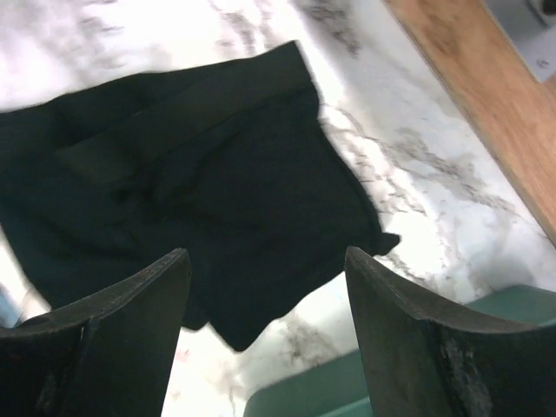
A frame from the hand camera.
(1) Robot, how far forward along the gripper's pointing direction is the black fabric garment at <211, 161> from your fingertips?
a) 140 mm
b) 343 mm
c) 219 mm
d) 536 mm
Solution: a
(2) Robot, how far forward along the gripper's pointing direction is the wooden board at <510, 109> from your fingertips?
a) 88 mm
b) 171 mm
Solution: b
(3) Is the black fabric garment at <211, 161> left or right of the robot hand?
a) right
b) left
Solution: b
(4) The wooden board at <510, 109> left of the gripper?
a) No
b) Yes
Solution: a
